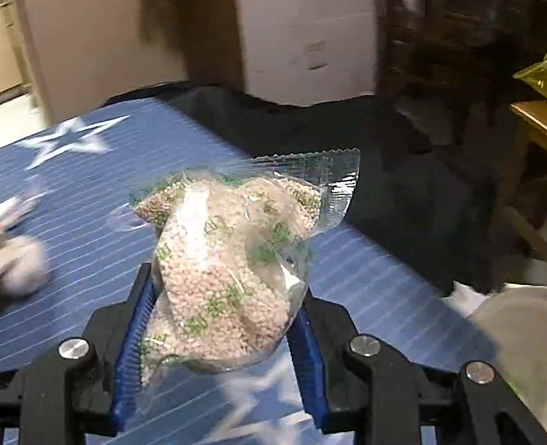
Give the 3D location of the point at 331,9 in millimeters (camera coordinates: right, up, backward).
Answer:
(222, 732, -1219)

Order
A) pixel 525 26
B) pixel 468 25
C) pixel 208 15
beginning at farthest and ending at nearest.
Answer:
pixel 468 25
pixel 208 15
pixel 525 26

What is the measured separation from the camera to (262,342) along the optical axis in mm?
87

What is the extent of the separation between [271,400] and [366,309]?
0.086 m

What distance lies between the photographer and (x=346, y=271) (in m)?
0.274

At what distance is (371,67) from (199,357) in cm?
163.2

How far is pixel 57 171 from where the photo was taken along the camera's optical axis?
1.269 ft

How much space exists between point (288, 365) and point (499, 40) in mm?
1582

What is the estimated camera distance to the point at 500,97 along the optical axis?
55.86 inches

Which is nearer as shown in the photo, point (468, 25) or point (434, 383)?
point (434, 383)

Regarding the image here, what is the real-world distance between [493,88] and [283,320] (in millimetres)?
1744

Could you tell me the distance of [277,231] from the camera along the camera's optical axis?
0.336 ft

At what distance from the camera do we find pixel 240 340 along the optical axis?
0.086 meters

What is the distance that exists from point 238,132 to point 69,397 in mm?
916

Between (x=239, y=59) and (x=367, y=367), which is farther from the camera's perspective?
(x=239, y=59)

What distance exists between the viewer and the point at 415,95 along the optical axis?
1716 mm

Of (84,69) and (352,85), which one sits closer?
(84,69)

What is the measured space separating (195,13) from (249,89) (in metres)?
0.304

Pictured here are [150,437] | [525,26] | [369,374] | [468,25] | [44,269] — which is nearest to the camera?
[369,374]

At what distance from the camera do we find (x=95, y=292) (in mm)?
259

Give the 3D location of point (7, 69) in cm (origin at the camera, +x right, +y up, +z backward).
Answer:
(-170.5, 96.8, -196.3)

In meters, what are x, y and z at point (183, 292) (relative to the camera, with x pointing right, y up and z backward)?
(-0.020, -0.016, -0.087)

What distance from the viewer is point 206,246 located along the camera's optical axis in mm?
94
